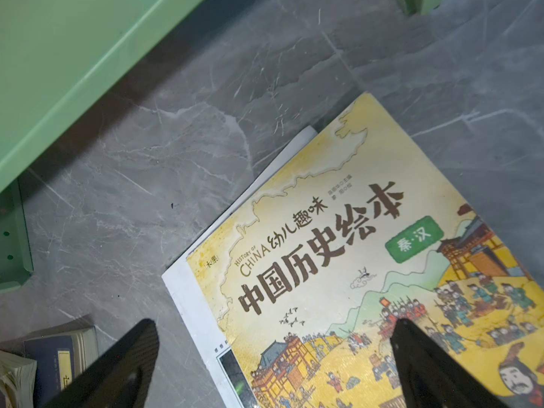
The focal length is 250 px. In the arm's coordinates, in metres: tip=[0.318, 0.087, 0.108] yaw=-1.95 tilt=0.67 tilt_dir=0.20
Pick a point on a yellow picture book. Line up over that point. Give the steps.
Yellow picture book: pixel (356, 245)
Spot straight below the gripper: (328, 275)
Error right in the picture ≈ 0.019 m
Error up in the picture ≈ 0.022 m
Picture right, in the arm's axes = (cos(yaw), sin(yaw)) = (cos(-1.95), sin(-1.95)) = (-0.370, -0.929)
Picture up, in the arm's axes = (-sin(yaw), cos(yaw)) = (0.929, -0.370)
Move = error right × picture right + error up × picture up = 0.019 × (-0.370, -0.929) + 0.022 × (0.929, -0.370) = (0.013, -0.026) m
Goal = tip + move = (0.318, 0.087) + (0.013, -0.026) = (0.331, 0.061) m
Length of the move = √(0.013² + (-0.026)²) = 0.029 m
Already lined up (within 0.02 m)? 0.029 ≥ 0.02, so no
